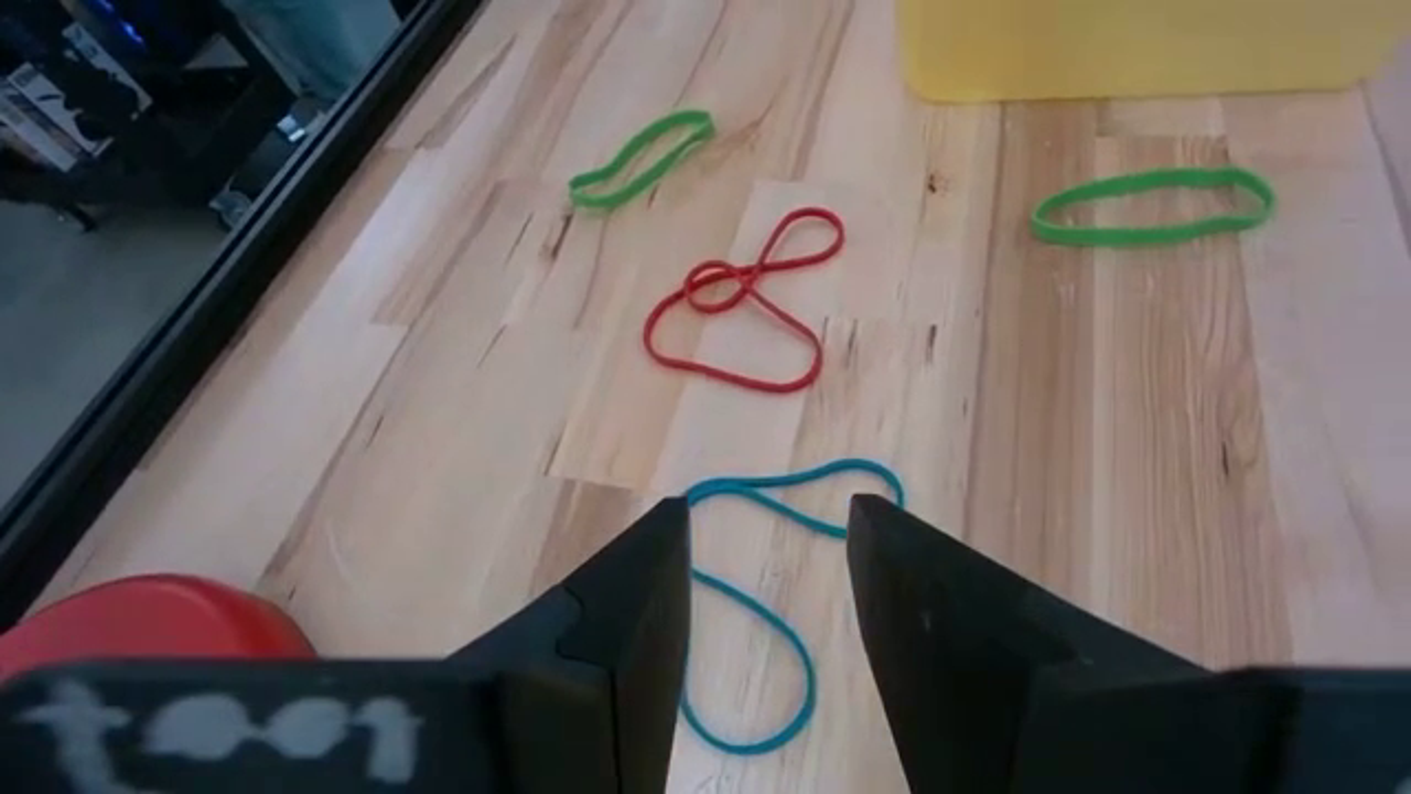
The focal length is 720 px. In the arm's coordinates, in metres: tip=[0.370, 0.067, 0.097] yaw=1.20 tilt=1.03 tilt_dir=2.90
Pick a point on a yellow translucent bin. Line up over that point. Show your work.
Yellow translucent bin: at (986, 47)
Spot straight below the gripper: (830, 709)
Error right in the picture ≈ 0.088 m
Error up in the picture ≈ 0.231 m
Picture right, in the arm's axes = (cos(yaw), sin(yaw)) = (cos(1.20), sin(1.20)) = (0.362, 0.932)
Picture up, in the arm's axes = (-sin(yaw), cos(yaw)) = (-0.932, 0.362)
Move = error right · picture right + error up · picture up = 0.088 · (0.362, 0.932) + 0.231 · (-0.932, 0.362) = (-0.183, 0.166) m
New position = tip + move = (0.370, 0.067) + (-0.183, 0.166) = (0.187, 0.233) m
Length of the move = √((-0.183)² + 0.166²) = 0.247 m
Lined up already (within 0.02 m)? 0.247 ≥ 0.02, so no
